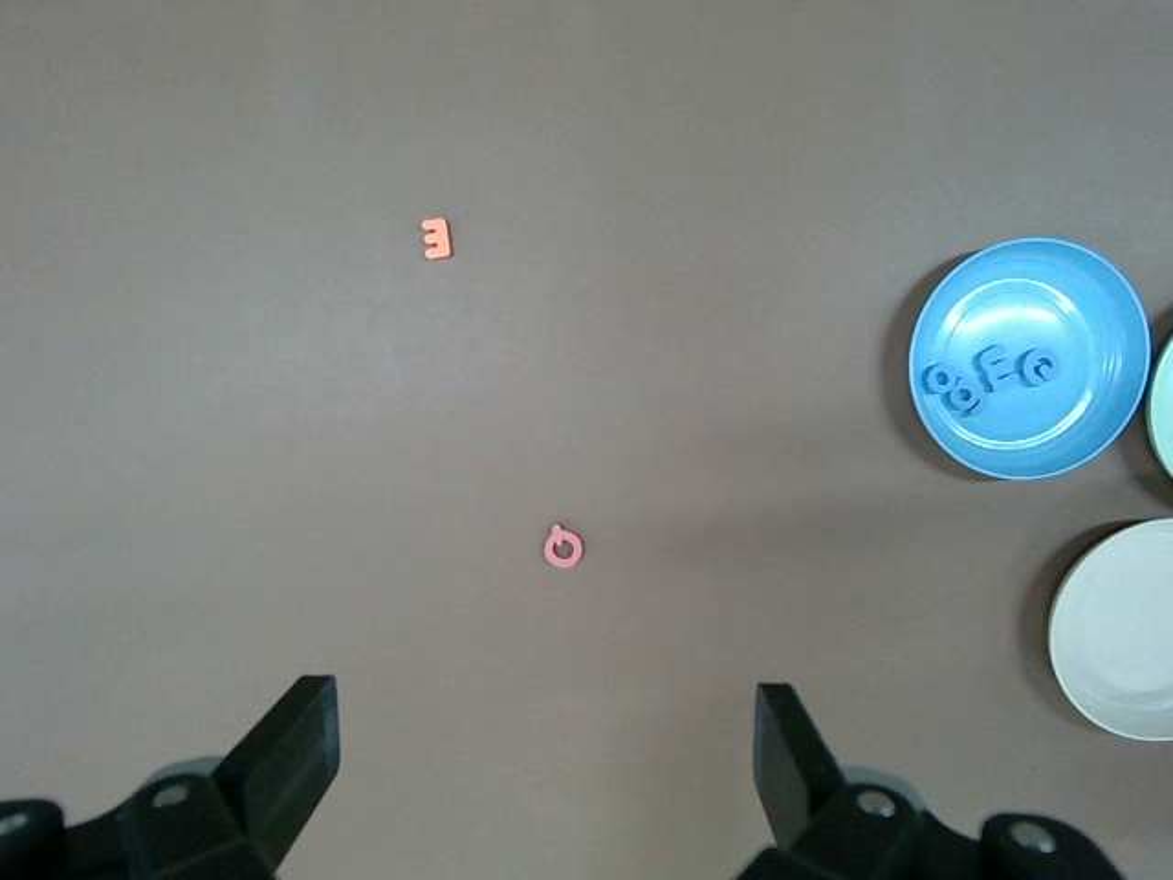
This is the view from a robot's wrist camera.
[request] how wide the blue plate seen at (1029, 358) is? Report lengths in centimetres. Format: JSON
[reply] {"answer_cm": 19.4}
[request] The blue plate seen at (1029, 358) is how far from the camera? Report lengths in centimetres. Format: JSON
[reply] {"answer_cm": 59.3}
